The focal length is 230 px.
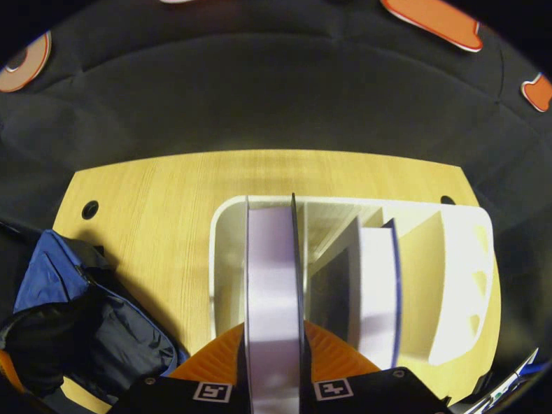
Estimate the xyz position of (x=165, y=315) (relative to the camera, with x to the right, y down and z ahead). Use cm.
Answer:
(-18.2, 19.9, 29.7)

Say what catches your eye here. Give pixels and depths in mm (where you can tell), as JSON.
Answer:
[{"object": "bookshelf", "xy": [460, 272]}, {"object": "schoolbag", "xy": [96, 336], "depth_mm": 234}, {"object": "table", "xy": [166, 202], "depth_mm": 399}]

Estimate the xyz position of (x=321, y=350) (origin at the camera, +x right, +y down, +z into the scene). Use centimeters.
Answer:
(2.5, 8.3, 9.2)

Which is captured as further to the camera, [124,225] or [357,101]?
[124,225]

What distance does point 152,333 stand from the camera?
254mm

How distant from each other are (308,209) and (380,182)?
302 mm

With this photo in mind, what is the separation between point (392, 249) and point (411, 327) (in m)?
0.210

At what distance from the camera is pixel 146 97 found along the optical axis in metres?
0.268

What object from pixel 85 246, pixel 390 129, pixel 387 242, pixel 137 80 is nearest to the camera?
pixel 387 242

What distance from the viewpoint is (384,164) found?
0.459 m

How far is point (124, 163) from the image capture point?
1.463ft

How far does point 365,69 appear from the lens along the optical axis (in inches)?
9.16

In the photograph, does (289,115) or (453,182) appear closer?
(289,115)

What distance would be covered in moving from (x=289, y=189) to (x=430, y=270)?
0.289 m

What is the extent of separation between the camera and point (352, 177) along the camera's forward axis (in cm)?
43.9

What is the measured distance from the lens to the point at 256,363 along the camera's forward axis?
3.62 inches

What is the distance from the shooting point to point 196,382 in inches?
2.27

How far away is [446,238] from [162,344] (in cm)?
42.1
